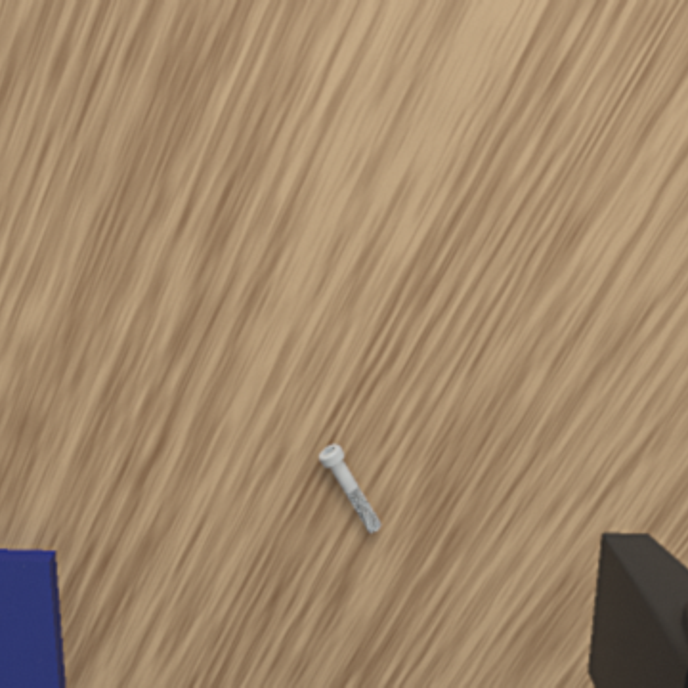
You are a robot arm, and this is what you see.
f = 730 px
(1) how far left right up down to get on the point at 232,130
Solution: Jog 1.6 centimeters to the left and 6.3 centimeters up.
(2) tool tip to the tile, in tool frame
Solution: Head 8.2 centimeters to the left, 6.3 centimeters down and 8.6 centimeters forward.
(3) Along the approach vector, what's the offset from the TCP to the bolt?
Solution: That'd be 8.8 centimeters.
(4) fingertips to the point at 662,249 under 20 centimeters? Answer yes or no.
Solution: Yes
(5) What left-right shift would put the TCP in line with the bolt?
Solution: I'd say 1.1 centimeters to the right.
